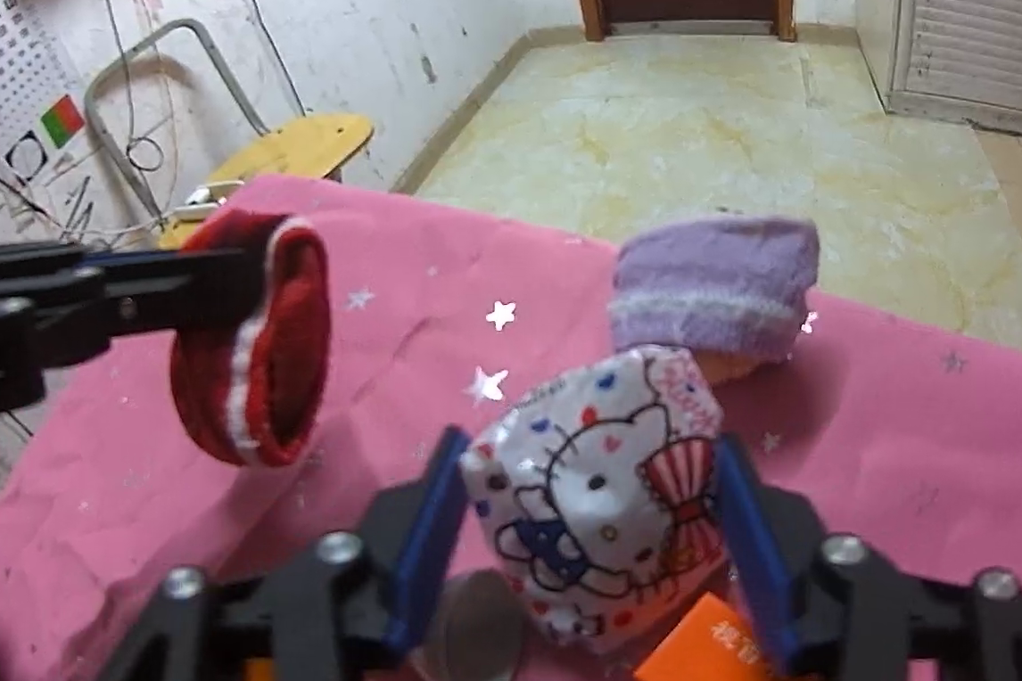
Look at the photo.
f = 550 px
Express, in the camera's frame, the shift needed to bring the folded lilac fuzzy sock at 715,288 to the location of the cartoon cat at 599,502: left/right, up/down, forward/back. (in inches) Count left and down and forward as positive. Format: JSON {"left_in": 1.2, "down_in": 1.7, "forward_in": -1.4}
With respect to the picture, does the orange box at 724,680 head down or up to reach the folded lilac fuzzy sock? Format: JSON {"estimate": "up"}
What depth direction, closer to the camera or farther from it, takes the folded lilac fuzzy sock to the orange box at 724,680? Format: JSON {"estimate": "closer"}
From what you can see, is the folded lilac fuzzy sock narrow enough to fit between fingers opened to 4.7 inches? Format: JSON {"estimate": true}
